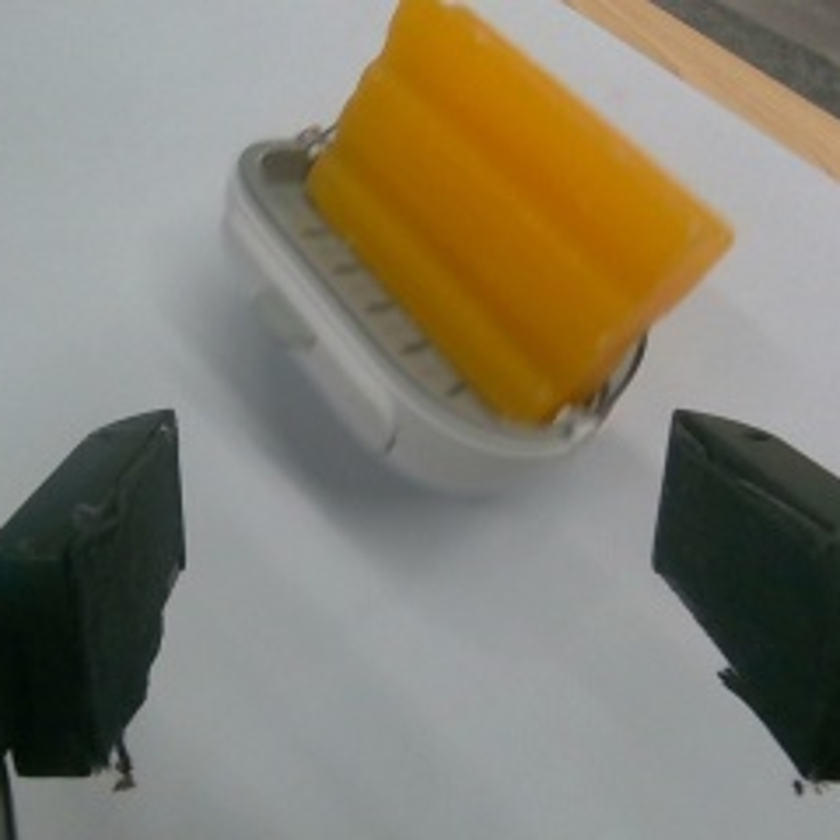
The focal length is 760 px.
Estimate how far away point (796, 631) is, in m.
0.075
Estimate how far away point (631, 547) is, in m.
0.225
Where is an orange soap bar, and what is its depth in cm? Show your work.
Pixel: (530, 236)
Edge pixels: (352, 100), (636, 339)
Size in the image = √((636 − 352)² + (339 − 100)²) = 371 px
Actual size ≈ 10.1 cm
Depth = focal length × actual size ÷ size in the image = 760 × 10.1 ÷ 371 = 20.7 cm
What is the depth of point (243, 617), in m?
0.213
